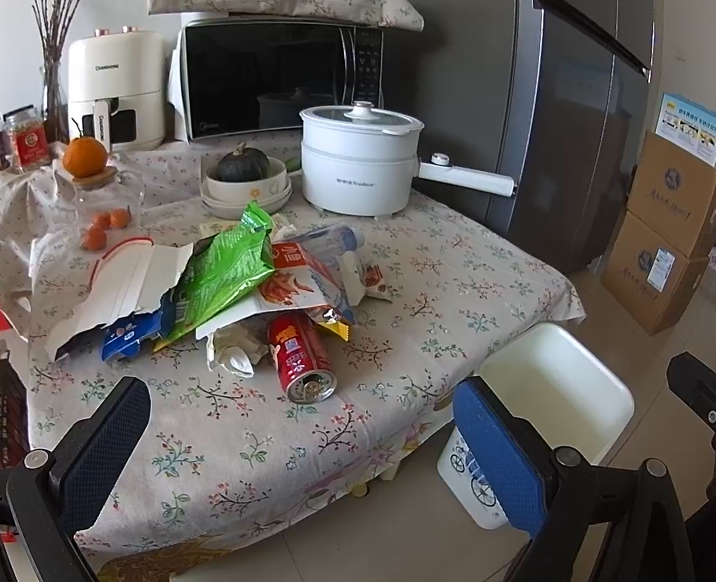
Along the optical axis, what's the offset from the red can at (303, 359) to the green snack bag at (220, 271)? A rough figure will do. Answer in a sentence.

The extra depth of the green snack bag at (220, 271) over the red can at (303, 359) is 6 centimeters.

Along the optical axis, what's the offset from pixel (385, 347) to the table at (463, 290)? A rough figure will do. Answer in a sentence.

The extra depth of the table at (463, 290) over pixel (385, 347) is 11 centimeters.

Along the optical axis, what's the offset from pixel (437, 95) to pixel (574, 252)? A rough figure will do. Tell me briefly.

The extra depth of pixel (574, 252) over pixel (437, 95) is 27 centimeters.

Along the optical axis, what's the offset from the torn white box at (131, 279) to the white cooking pot at (353, 160)? A rough figure will do. Answer in a sentence.

The extra depth of the white cooking pot at (353, 160) over the torn white box at (131, 279) is 23 centimeters.

